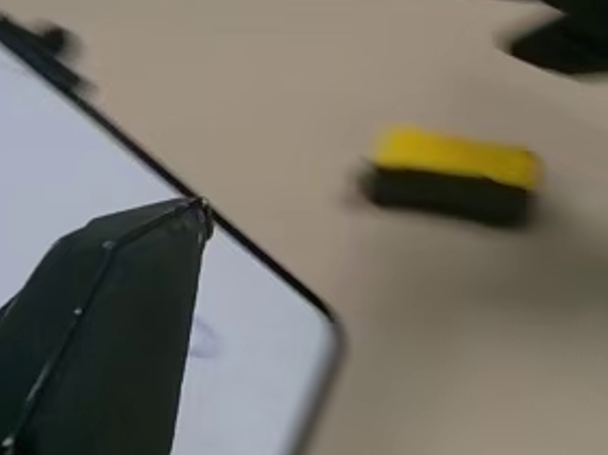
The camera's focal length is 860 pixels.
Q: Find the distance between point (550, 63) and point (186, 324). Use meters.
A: about 0.231m
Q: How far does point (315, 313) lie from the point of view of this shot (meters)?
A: about 0.273m
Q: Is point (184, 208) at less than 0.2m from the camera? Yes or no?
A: yes
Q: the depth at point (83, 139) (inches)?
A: about 9.5in
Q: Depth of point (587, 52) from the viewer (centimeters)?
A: about 27.8cm
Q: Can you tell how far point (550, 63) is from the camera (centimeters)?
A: about 29.6cm
